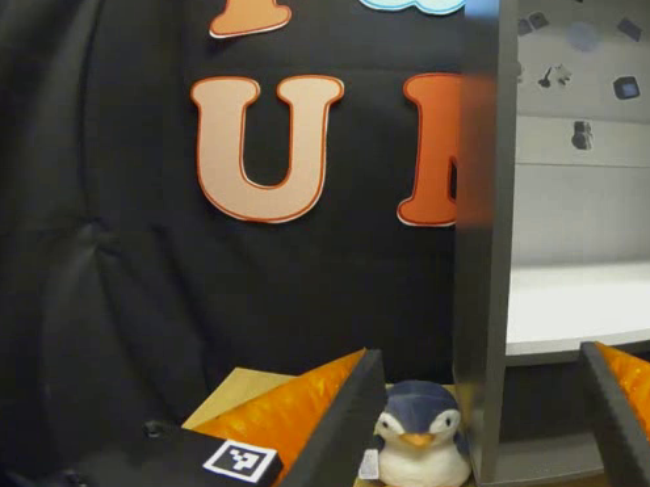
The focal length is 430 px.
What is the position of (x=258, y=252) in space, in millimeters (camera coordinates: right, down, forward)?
(-126, 22, 783)

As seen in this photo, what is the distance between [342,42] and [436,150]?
285 millimetres

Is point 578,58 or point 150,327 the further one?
point 150,327

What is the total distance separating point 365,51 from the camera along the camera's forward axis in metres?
0.66

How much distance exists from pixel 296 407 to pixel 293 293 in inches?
26.00

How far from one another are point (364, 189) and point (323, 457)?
0.62 m

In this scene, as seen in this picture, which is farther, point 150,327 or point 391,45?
point 150,327

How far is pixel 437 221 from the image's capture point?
2.176 ft

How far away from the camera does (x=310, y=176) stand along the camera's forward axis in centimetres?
71.4

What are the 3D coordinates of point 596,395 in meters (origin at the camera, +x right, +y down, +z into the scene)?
(0.079, 0.061, 0.107)

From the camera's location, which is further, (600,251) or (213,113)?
(213,113)

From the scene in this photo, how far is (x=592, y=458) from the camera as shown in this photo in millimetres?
317

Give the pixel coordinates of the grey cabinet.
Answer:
[487,209]

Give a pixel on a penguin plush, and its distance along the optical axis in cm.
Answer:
(422, 449), 44.0 cm

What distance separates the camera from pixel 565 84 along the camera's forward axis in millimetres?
477

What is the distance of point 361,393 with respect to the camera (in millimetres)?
135

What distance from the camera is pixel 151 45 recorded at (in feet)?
2.57

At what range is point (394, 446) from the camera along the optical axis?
18.05 inches

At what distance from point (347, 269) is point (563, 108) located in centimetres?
46.4
